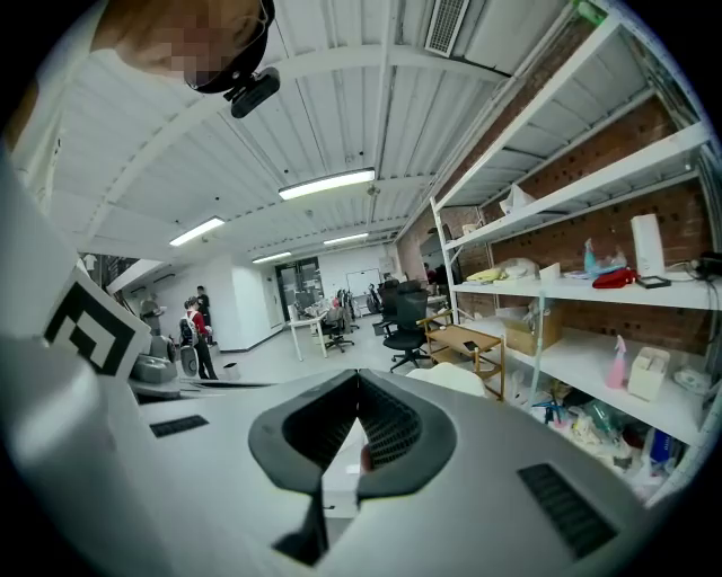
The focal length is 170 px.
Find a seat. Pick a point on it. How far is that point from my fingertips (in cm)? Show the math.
Where the fingertips would meet: at (349, 365), depth ≈ 10.7 cm
Seat: at (407, 339), depth ≈ 199.5 cm
Forward = object depth − fingertip depth = 199.5 − 10.7 = 188.8 cm
Right of the fingertips ≈ 59.1 cm
Down from the fingertips ≈ 61.7 cm
Straight-line distance = √(forward² + right² + down²) = √(188.8² + 59.1² + 61.7²) = 207.2 cm
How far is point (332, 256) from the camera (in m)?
5.08
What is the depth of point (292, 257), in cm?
504.9
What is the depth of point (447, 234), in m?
1.71
